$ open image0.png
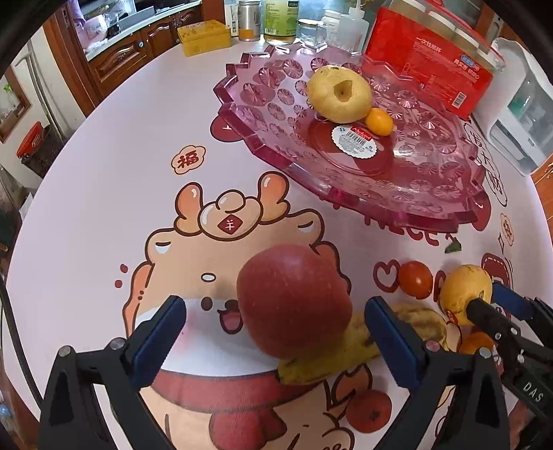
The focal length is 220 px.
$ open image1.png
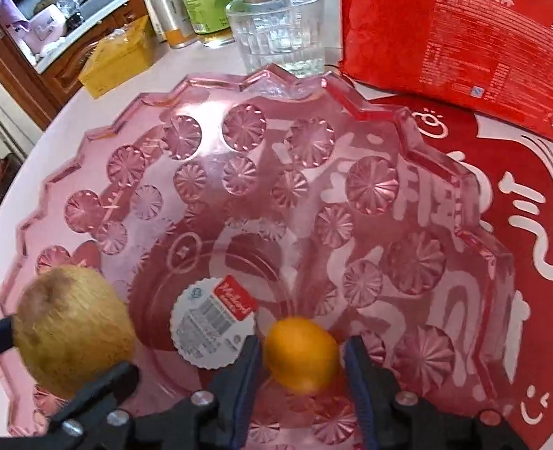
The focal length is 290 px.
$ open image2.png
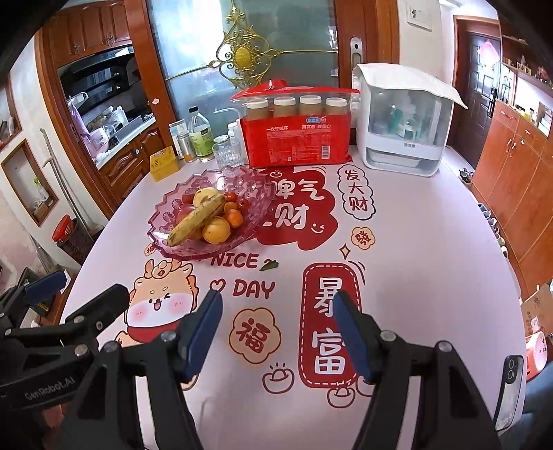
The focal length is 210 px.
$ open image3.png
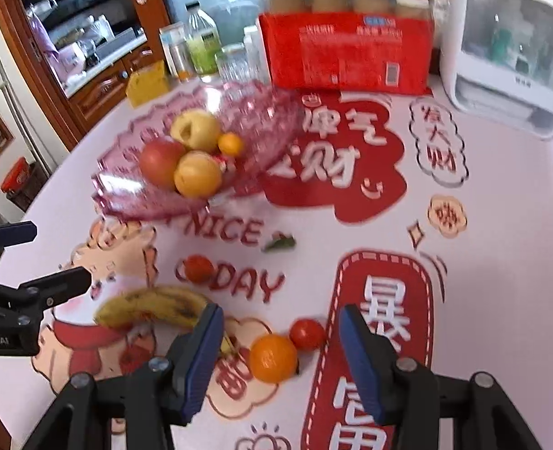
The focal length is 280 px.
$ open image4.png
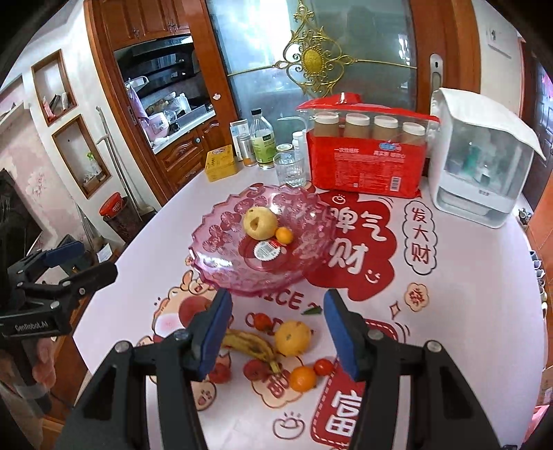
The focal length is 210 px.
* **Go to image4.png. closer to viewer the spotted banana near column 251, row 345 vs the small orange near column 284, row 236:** the spotted banana
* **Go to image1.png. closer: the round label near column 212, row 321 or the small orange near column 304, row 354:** the small orange
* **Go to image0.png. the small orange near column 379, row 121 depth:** 21 cm
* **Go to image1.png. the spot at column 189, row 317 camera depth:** 16 cm
